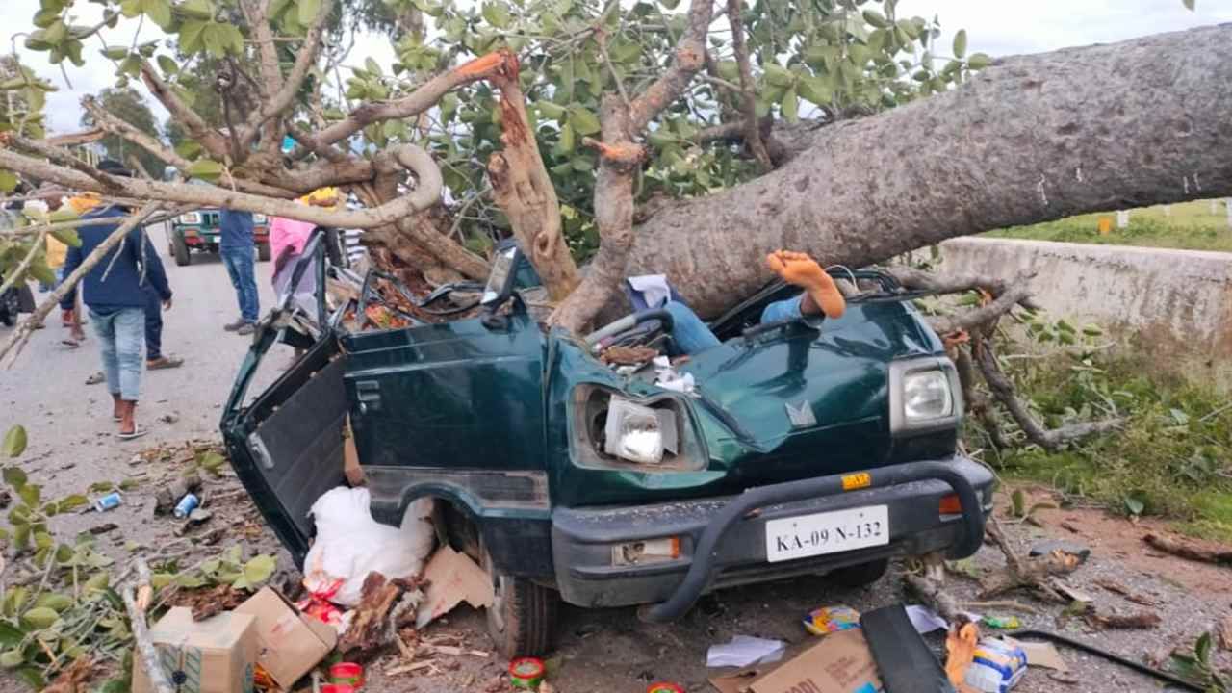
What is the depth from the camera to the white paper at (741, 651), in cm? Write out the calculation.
Edges: (706, 651), (784, 651)
Physical span parallel to the image plane ≈ 26.4 cm
Apparent span = 784 - 706 = 78 px
Focal length ≈ 980 px
Depth = focal length * physical span / apparent span = 980 * 26.4 / 78 = 331.7 cm
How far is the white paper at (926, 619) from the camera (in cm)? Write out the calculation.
Edges: (906, 605), (941, 630)
Physical span parallel to the image plane ≈ 15.2 cm
Apparent span = sqrt((941 - 906)^2 + (630 - 605)^2) = 43 px
Depth = focal length * physical span / apparent span = 980 * 15.2 / 43 = 346.4 cm
